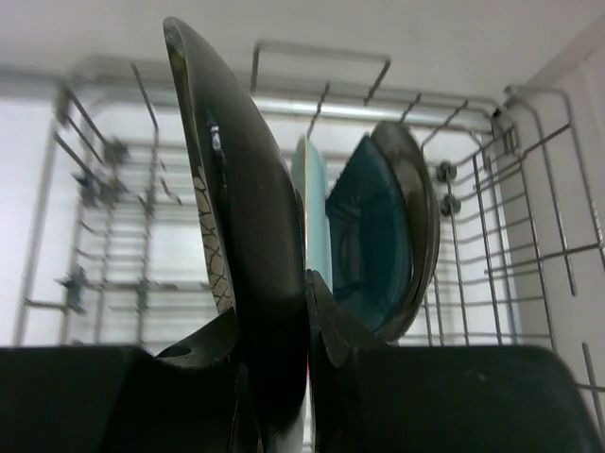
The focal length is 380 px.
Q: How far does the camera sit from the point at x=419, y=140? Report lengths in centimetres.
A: 58.3
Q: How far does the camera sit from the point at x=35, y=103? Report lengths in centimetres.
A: 48.1
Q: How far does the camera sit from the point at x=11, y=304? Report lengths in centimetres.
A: 42.4
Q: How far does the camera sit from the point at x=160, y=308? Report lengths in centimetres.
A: 44.4
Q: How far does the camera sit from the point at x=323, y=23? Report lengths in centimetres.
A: 43.6
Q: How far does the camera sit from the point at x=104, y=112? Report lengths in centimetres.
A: 49.7
